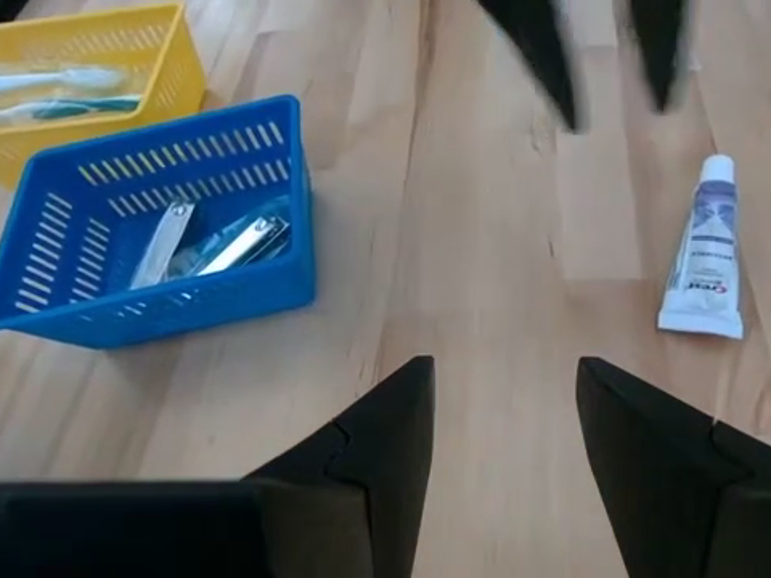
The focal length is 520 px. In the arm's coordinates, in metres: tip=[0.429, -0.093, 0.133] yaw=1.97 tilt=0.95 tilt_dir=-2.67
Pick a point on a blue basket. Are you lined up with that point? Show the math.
Blue basket: at (220, 158)
Going straight down, the gripper lands at: (519, 516)
Error right in the image ~ -0.162 m
Error up in the image ~ 0.190 m
Image right, in the arm's axes = (cos(yaw), sin(yaw)) = (cos(1.97), sin(1.97)) = (-0.389, 0.921)
Image up, in the arm's axes = (-sin(yaw), cos(yaw)) = (-0.921, -0.389)
Move = error right * image right + error up * image up = -0.162 * (-0.389, 0.921) + 0.190 * (-0.921, -0.389) = (-0.112, -0.223) m
Target = tip + move = (0.429, -0.093) + (-0.112, -0.223) = (0.317, -0.316) m
Length of the move = sqrt((-0.112)**2 + (-0.223)**2) = 0.250 m
Lined up (within 0.02 m)? 0.250 >= 0.02, so no
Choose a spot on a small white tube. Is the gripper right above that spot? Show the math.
Small white tube: at (702, 291)
Going straight down, the gripper lands at: (519, 516)
Error right in the image ~ 0.092 m
Error up in the image ~ 0.095 m
Image right, in the arm's axes = (cos(yaw), sin(yaw)) = (cos(1.97), sin(1.97)) = (-0.389, 0.921)
Image up, in the arm's axes = (-sin(yaw), cos(yaw)) = (-0.921, -0.389)
Move = error right * image right + error up * image up = 0.092 * (-0.389, 0.921) + 0.095 * (-0.921, -0.389) = (-0.123, 0.048) m
Target = tip + move = (0.429, -0.093) + (-0.123, 0.048) = (0.306, -0.045) m
Length of the move = sqrt((-0.123)**2 + 0.048**2) = 0.132 m
Lined up (within 0.02 m)? 0.132 >= 0.02, so no
